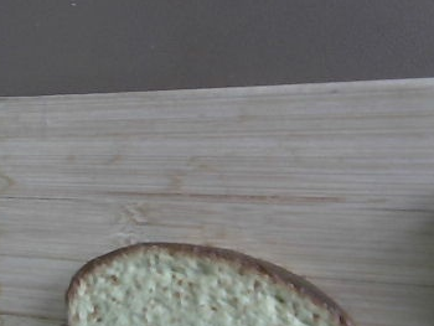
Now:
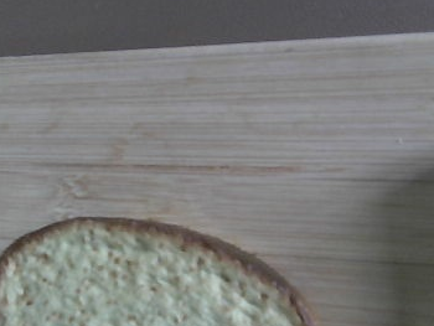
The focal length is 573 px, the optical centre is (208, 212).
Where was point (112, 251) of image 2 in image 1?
[175, 273]
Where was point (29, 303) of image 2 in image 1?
[99, 320]
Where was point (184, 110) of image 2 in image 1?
[237, 145]
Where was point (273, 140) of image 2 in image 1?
[320, 173]
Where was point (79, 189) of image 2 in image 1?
[140, 215]
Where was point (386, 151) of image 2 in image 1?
[425, 184]
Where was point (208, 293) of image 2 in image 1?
[264, 312]
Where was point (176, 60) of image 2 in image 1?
[230, 99]
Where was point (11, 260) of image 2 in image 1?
[83, 281]
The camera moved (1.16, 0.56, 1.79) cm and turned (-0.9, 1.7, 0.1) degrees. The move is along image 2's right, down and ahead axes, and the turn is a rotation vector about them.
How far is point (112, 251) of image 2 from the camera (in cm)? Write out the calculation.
In image 1: (175, 273)
Lens distortion: small
Corrected for the turn = (175, 273) rotated by (0.9, -1.7, -0.1) degrees = (158, 264)
Parallax in x = 158 - 112 = 46 px
Pixels from centre = 158 - 208 = -50 px
Depth = (focal length · move right - pixels from centre · move ahead) / parallax = (573 · 1.16 - (-50) · 1.79) / 46 = (664.68 - (-89.5)) / 46 = 754.18 / 46 = 16.4 cm
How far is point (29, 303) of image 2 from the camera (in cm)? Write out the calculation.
In image 1: (99, 320)
Lens distortion: small
Corrected for the turn = (99, 320) rotated by (0.9, -1.7, -0.1) degrees = (82, 312)
Parallax in x = 82 - 29 = 53 px
Pixels from centre = 82 - 208 = -126 px
Depth = (focal length · move right - pixels from centre · move ahead) / parallax = (573 · 1.16 - (-126) · 1.79) / 53 = (664.68 - (-225.54)) / 53 = 890.22 / 53 = 16.8 cm
